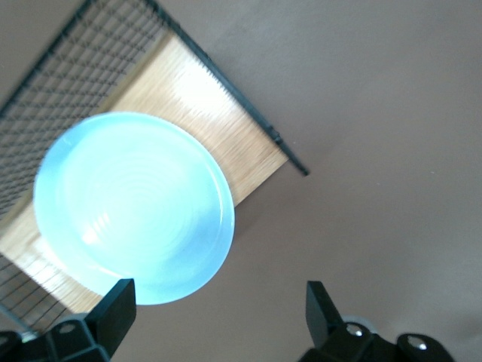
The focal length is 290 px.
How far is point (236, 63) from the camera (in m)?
0.39
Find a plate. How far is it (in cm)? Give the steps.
Position in the image: (132, 200)
Endpoints: (80, 122), (188, 294)
Size in the image = √((188 − 80)² + (294 − 122)²) = 203 px
Real size ≈ 18.5 cm
Distance = focal length × real size ÷ size in the image = 290 × 18.5 ÷ 203 = 26.4 cm
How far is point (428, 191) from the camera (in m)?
0.42
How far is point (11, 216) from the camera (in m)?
0.30
